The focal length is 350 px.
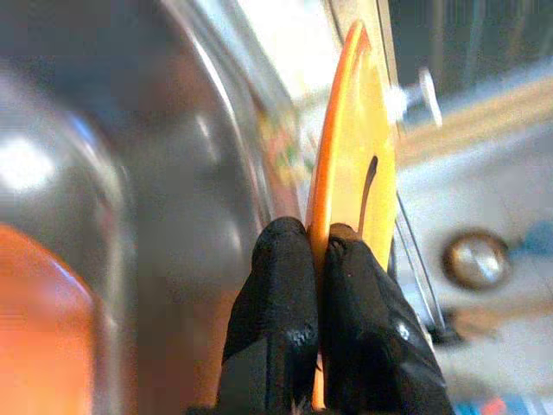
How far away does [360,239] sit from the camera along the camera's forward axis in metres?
0.083

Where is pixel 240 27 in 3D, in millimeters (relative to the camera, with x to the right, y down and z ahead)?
(-38, -182, 350)

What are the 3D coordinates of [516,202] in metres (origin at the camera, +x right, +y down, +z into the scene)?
(0.552, -0.014, 0.810)

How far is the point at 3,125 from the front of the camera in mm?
263

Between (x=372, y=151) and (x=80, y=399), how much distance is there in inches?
10.54

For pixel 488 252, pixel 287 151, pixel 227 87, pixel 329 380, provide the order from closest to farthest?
1. pixel 329 380
2. pixel 227 87
3. pixel 287 151
4. pixel 488 252

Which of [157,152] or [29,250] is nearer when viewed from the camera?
[29,250]

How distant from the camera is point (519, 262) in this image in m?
0.806

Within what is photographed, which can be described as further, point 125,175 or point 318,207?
point 125,175

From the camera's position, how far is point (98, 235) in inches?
12.61

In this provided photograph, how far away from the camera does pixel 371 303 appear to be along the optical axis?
0.064 metres

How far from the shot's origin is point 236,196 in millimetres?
309

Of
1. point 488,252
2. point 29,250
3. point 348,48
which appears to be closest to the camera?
point 348,48

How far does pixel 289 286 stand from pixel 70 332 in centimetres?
26.5

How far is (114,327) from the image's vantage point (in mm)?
302

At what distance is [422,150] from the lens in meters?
0.709

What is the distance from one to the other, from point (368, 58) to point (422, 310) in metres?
0.650

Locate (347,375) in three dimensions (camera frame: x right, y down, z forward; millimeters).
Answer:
(12, 30, 63)

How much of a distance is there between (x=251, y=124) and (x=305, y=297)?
0.298 m

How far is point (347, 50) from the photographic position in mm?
111

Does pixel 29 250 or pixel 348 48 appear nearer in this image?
pixel 348 48

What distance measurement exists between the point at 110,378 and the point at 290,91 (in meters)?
0.335

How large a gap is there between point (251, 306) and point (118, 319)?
0.936 ft
